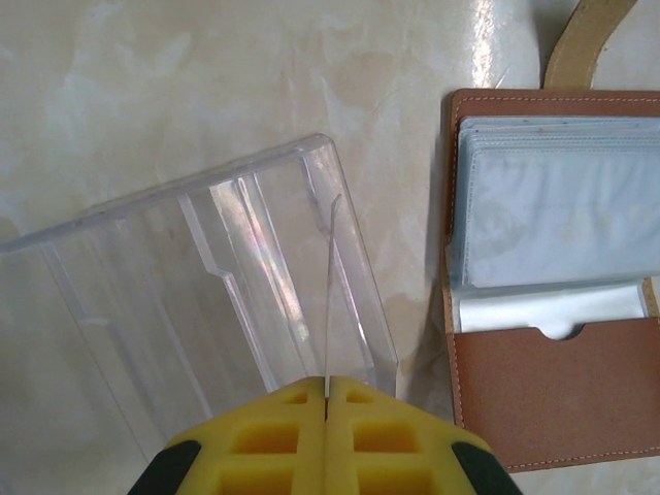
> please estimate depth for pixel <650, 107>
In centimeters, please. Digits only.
16.9
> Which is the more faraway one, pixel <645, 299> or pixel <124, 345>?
pixel <645, 299>
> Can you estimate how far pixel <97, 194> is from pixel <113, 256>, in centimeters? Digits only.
2.4
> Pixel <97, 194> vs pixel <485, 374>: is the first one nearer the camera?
Yes
